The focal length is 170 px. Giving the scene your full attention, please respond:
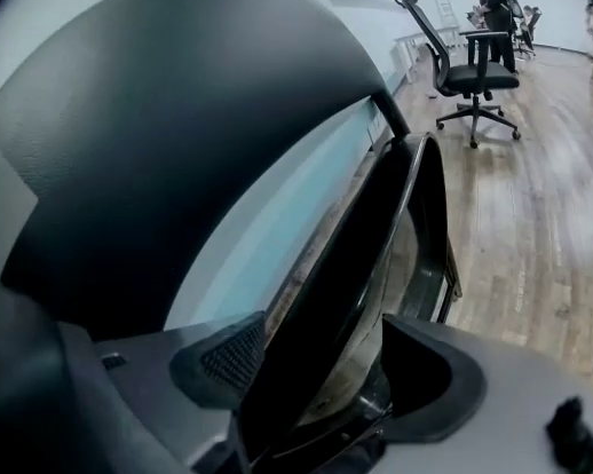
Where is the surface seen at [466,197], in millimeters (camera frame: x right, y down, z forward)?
(949, -217, 689)

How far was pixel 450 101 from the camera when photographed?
1137 millimetres

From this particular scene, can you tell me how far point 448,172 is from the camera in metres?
0.83

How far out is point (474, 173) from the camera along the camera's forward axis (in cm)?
70.3

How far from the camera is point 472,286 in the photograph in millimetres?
506

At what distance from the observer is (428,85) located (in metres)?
1.57

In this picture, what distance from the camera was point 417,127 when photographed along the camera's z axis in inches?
48.37

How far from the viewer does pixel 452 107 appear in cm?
107.6

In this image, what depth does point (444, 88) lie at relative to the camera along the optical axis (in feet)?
2.30

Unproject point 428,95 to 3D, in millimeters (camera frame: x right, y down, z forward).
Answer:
(1641, -1818, 1422)

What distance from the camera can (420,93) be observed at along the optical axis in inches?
61.26
